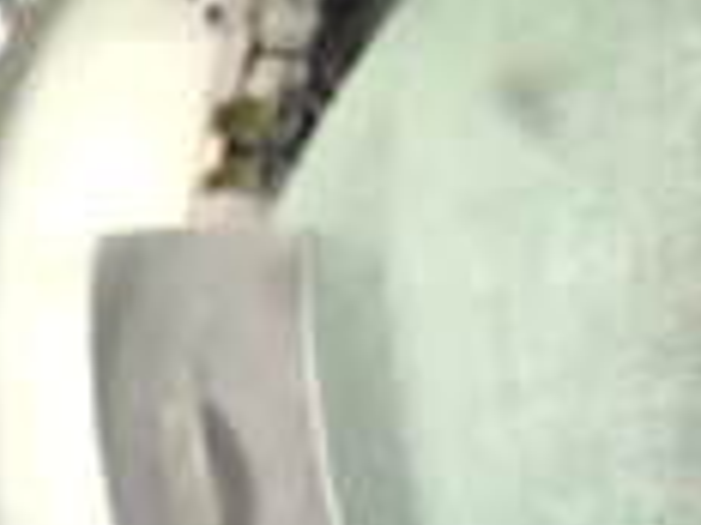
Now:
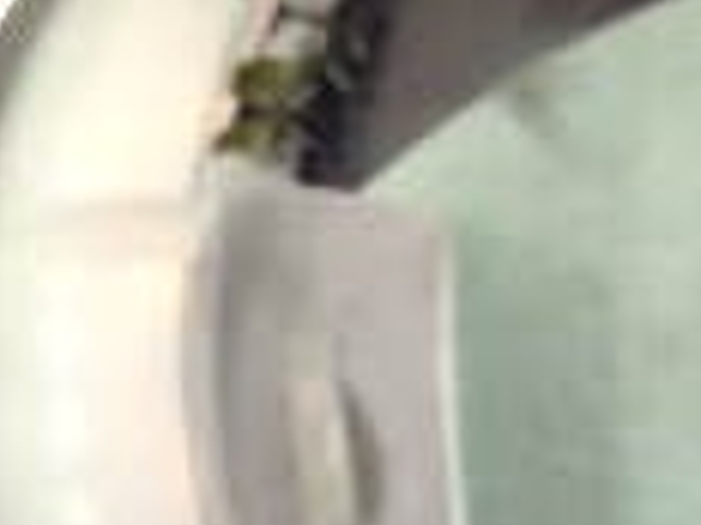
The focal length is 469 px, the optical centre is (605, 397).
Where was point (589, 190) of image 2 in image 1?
[387, 183]
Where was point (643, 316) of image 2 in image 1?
[425, 304]
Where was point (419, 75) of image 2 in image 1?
hidden
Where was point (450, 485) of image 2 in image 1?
[324, 495]
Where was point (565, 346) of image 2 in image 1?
[384, 346]
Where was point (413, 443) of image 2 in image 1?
[282, 455]
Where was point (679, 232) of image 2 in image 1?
[442, 207]
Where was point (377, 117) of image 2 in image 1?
hidden
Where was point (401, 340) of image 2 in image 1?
[262, 356]
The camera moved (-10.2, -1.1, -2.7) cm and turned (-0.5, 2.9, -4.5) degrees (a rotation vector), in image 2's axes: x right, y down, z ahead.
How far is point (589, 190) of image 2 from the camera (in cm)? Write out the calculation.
In image 1: (387, 183)
Lens distortion: too large to triangulate
Estimated depth ≈ 22.9 cm
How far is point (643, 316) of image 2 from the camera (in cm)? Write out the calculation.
In image 1: (425, 304)
Lens distortion: too large to triangulate
Estimated depth ≈ 21.7 cm
